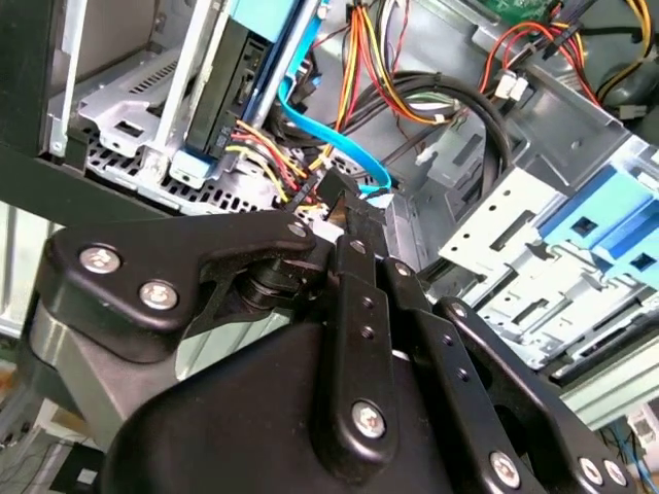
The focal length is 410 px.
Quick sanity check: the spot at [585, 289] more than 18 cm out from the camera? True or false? true
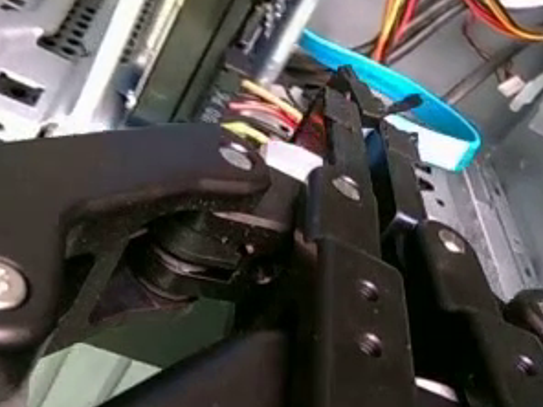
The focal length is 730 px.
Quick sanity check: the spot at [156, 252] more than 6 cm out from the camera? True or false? true
